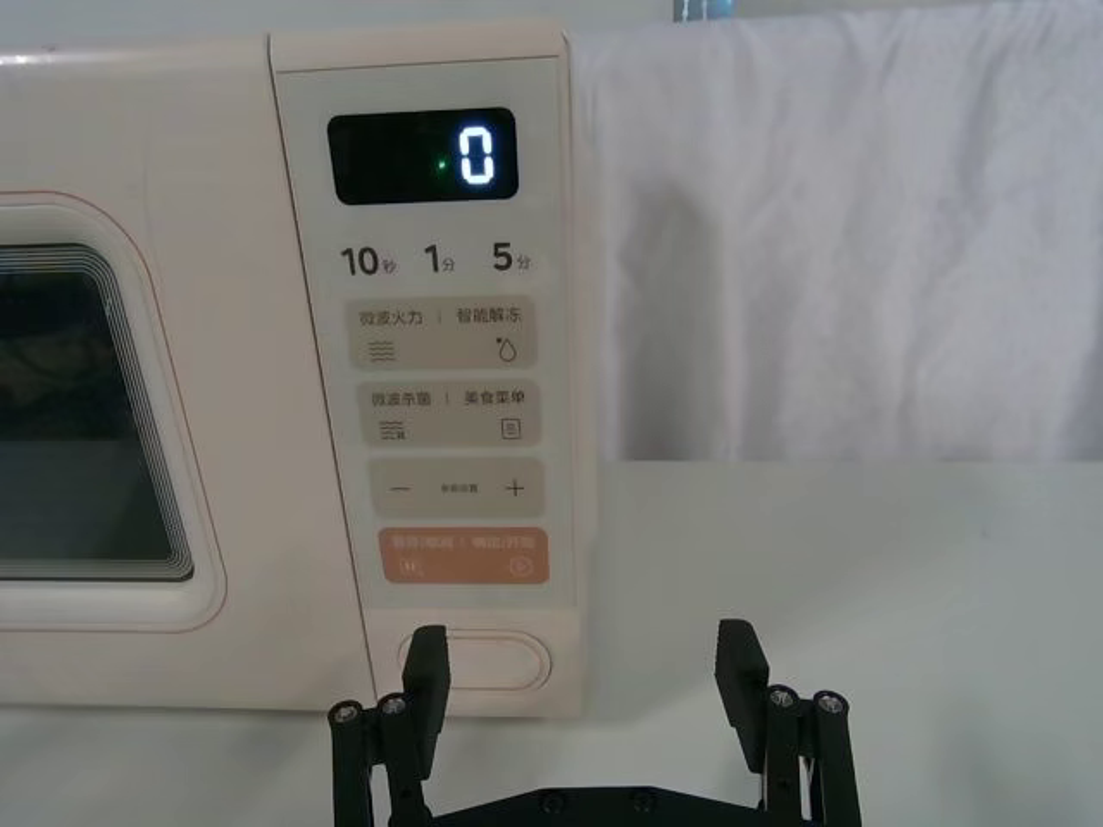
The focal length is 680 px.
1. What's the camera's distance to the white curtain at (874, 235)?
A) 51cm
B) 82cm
A
